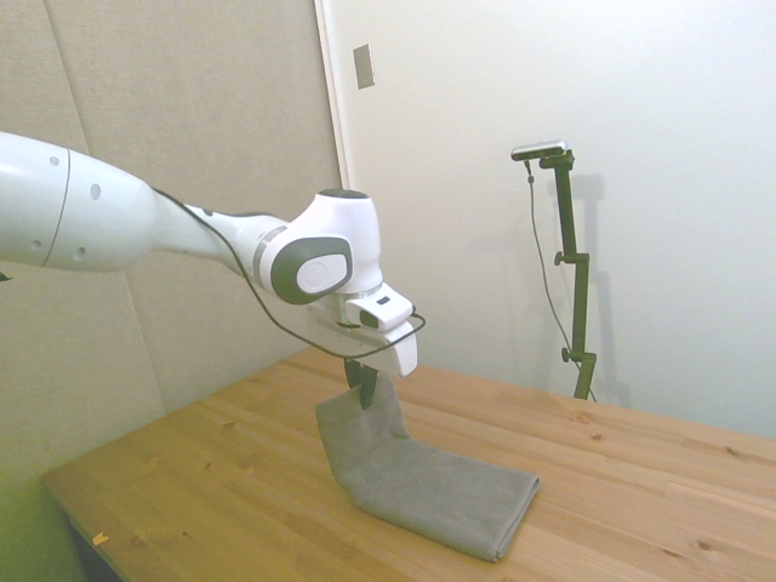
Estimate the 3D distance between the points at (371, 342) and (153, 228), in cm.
32.4
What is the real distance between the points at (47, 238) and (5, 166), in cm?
6.1
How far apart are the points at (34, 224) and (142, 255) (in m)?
0.102
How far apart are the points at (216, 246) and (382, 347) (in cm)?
25.9
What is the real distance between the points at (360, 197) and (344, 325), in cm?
18.8
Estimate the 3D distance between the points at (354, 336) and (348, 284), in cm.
9.7
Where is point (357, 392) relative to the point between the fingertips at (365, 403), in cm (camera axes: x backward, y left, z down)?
1.5, 1.3, -2.1
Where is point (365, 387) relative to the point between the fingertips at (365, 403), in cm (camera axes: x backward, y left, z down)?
3.4, -0.2, -3.2
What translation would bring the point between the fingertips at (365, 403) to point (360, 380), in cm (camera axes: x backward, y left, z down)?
3.3, 0.6, -4.3
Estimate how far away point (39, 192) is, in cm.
38.8
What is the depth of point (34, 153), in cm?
39.4
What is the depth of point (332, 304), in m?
0.667
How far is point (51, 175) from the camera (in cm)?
39.5
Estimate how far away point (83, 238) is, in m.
0.416
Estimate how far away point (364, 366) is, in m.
0.727
